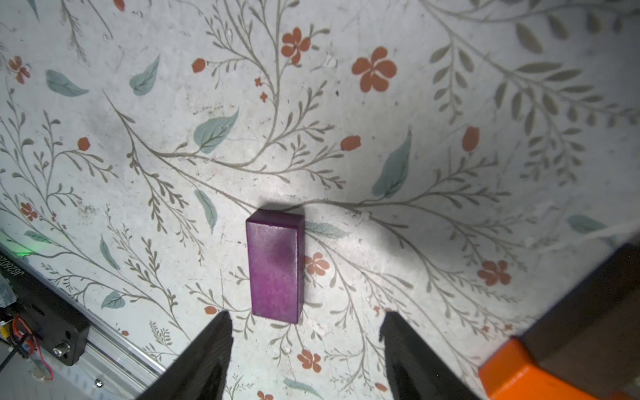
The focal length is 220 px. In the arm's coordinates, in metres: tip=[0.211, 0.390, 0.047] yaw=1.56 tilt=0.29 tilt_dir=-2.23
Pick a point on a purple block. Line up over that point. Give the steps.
Purple block: pixel (275, 268)
Where the gripper would land: (327, 271)
Error right in the image: about -0.025 m
Error up in the image: about 0.008 m
Image right, in the arm's axes = (cos(yaw), sin(yaw)) = (cos(1.56), sin(1.56)) = (0.011, 1.000)
Image up, in the arm's axes = (-sin(yaw), cos(yaw)) = (-1.000, 0.011)
Move = error right * image right + error up * image up = -0.025 * (0.011, 1.000) + 0.008 * (-1.000, 0.011) = (-0.008, -0.025) m
Goal = tip + move = (0.211, 0.390) + (-0.008, -0.025) = (0.203, 0.365) m
Length of the move = sqrt((-0.008)^2 + (-0.025)^2) = 0.026 m
Lined up before the move (within 0.02 m)? 0.026 >= 0.02, so no
